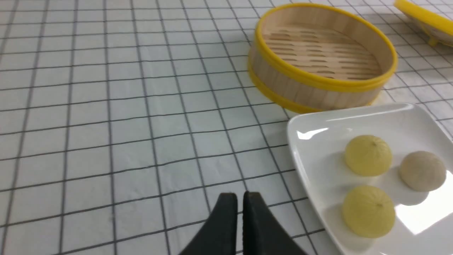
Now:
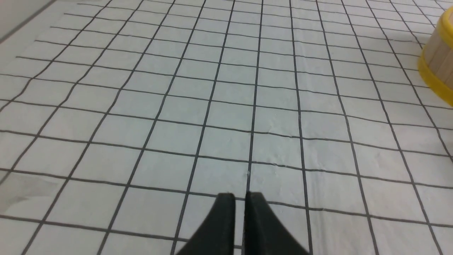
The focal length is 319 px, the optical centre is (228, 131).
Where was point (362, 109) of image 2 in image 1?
[204, 123]
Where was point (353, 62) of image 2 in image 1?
[196, 74]
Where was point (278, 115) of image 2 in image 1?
[134, 149]
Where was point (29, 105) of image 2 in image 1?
out of view
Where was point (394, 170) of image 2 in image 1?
[229, 172]
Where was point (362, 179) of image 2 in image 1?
[206, 188]
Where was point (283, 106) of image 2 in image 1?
[137, 138]
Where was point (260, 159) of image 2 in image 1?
[122, 198]
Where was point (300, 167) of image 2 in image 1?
[157, 194]
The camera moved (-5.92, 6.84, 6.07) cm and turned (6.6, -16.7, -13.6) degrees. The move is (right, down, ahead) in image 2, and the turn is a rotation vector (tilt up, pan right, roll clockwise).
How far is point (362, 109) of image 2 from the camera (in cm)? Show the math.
Match in image 1: (204, 123)
Lens distortion: small
With the camera's turn undone = (204, 123) rotated by (-6.6, 16.7, 13.6) degrees = (296, 166)
Shift in x = 296 − 362 = -66 px
Pixels from centre = 296 − 228 = 68 px
Depth = (focal length × move right − pixels from centre × move ahead) / shift = (319 × (-5.92) − 68 × 6.07) / (-66) = (-1888.48 − 412.76) / (-66) = -2301.24 / (-66) = 34.9 cm
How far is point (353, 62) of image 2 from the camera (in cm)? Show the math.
Match in image 1: (196, 74)
Lens distortion: small
With the camera's turn undone = (196, 74) rotated by (-6.6, 16.7, 13.6) degrees = (299, 116)
Shift in x = 299 − 353 = -54 px
Pixels from centre = 299 − 228 = 71 px
Depth = (focal length × move right − pixels from centre × move ahead) / shift = (319 × (-5.92) − 71 × 6.07) / (-54) = (-1888.48 − 430.97) / (-54) = -2319.45 / (-54) = 43.0 cm
